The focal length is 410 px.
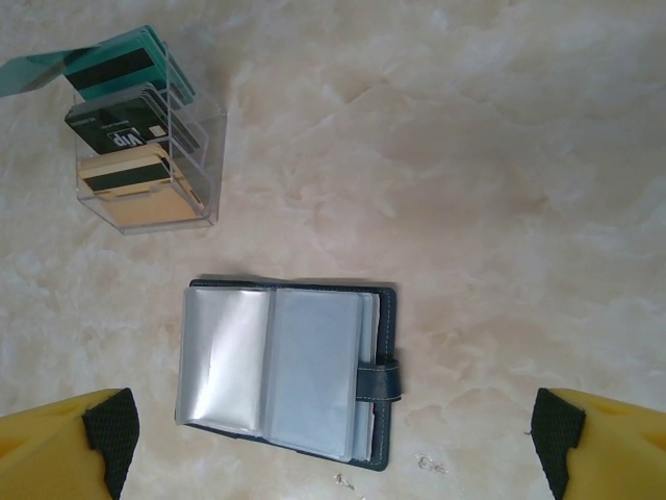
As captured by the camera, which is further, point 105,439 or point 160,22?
point 160,22

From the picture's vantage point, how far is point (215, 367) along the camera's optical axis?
10.95 inches

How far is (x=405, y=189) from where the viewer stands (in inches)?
10.09

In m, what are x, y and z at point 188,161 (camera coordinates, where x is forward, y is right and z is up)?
(0.293, -0.104, 0.066)

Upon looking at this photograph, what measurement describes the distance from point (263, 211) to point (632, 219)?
0.22 metres

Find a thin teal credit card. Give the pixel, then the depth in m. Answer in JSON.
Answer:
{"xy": [34, 74], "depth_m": 0.264}

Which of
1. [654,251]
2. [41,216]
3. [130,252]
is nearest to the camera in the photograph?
[654,251]

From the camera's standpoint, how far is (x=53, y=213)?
0.41 m

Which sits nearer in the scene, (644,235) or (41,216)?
(644,235)

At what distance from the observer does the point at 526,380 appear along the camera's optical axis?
210 millimetres

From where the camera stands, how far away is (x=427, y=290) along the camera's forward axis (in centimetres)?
23.9

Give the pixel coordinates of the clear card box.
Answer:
(210, 156)

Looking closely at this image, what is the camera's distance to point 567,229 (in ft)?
0.70

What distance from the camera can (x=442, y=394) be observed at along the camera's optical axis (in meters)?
0.23

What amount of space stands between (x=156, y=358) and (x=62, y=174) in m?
0.23

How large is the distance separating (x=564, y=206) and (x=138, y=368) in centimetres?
31.9

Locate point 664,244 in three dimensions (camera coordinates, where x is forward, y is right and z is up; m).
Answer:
(0.195, 0.160, 0.005)

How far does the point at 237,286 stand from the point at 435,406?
151 mm

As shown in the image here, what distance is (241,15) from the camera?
34.5 centimetres
